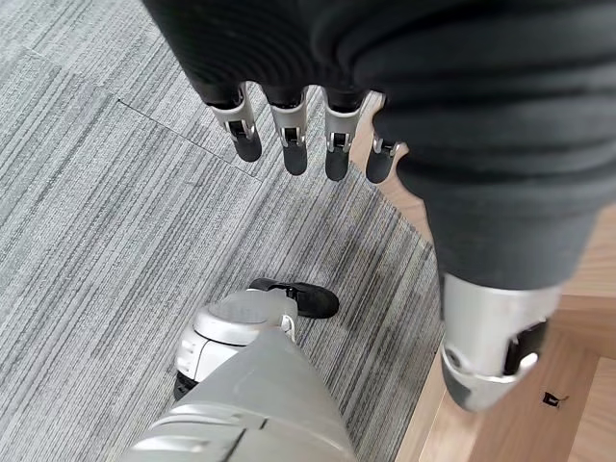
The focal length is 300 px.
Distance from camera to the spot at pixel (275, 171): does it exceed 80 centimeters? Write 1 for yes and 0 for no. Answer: 0
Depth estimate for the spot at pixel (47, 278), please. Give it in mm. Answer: 525 millimeters.
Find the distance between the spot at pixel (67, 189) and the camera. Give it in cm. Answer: 54.3 centimeters.
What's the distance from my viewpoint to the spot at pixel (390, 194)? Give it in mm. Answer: 606 millimeters.
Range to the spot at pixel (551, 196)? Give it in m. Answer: 0.048 meters.
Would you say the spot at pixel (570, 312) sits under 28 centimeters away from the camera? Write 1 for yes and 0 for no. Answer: 0
